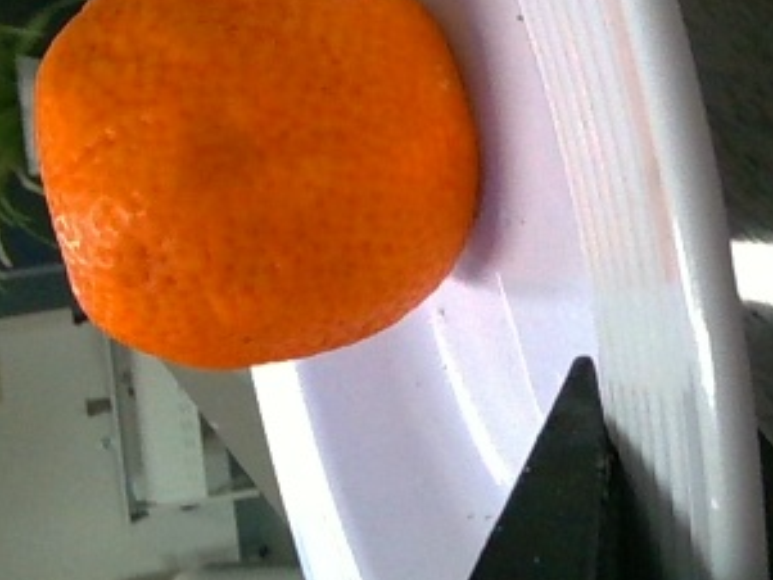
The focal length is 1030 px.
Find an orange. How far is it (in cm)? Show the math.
Position in the image: (260, 157)
Edges: (48, 197), (469, 113)
Span in the image = sqrt((469 - 48)**2 + (197 - 113)**2) = 429 px
Physical span ~ 6.0 cm
Distance = focal length * physical span / span in the image = 1030 * 6.0 / 429 = 14.4 cm
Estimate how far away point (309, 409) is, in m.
0.221
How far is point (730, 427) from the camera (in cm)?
6.6
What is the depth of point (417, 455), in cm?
19.5
